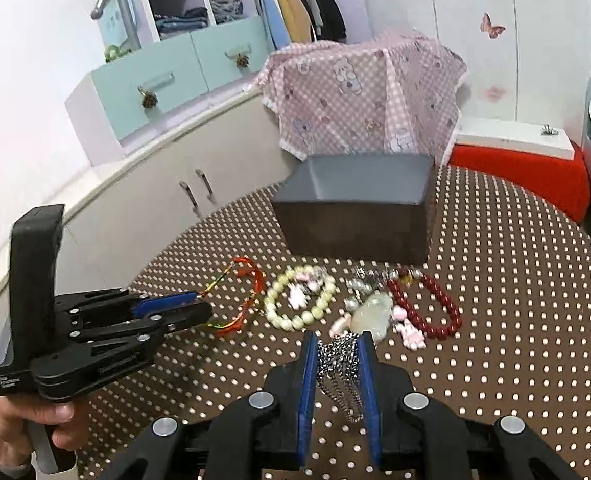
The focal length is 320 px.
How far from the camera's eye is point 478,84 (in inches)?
48.08

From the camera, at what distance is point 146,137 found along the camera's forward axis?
84.7cm

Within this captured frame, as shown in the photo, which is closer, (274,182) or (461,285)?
(461,285)

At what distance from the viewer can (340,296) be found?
265 mm

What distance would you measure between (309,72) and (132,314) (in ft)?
3.235

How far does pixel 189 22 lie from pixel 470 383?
1.177 meters

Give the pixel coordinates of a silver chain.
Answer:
(339, 364)

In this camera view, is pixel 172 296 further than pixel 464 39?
No

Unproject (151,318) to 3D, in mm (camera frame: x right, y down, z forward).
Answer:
(-97, 50, 191)

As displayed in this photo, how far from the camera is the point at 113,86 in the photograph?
71.0 cm

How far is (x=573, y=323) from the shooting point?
16.4 cm

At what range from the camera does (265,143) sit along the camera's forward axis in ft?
3.612

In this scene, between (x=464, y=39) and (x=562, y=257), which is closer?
(x=562, y=257)

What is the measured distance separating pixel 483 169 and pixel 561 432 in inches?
51.47

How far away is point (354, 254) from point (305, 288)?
0.056m

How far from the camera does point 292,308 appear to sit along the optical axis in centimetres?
26.9

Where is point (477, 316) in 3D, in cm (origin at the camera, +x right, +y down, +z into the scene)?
(13.5, 5.7, 20.4)

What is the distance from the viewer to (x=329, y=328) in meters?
0.240
